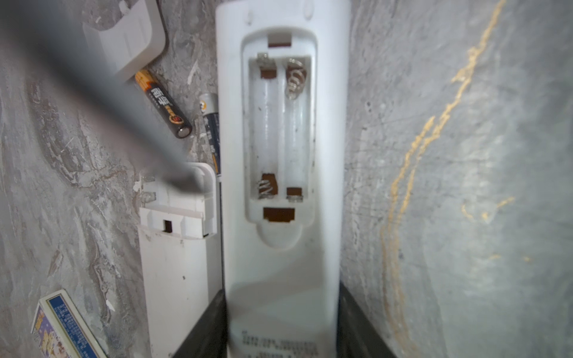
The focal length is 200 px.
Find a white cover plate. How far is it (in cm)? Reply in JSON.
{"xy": [130, 34], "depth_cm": 12.3}
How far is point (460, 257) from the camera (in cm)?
7.6
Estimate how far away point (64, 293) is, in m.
0.207
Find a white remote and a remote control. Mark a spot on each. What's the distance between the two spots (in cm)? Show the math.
White remote: pixel (282, 247), depth ≈ 7.7 cm
Remote control: pixel (280, 154), depth ≈ 7.8 cm
Offset in the image plane ≈ 3.3 cm
Depth offset = 7.8 - 7.7 = 0.1 cm
Distance = √(offset in the image plane² + depth offset²) = √(3.3² + 0.1²) = 3.3 cm
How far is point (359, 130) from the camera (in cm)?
8.4
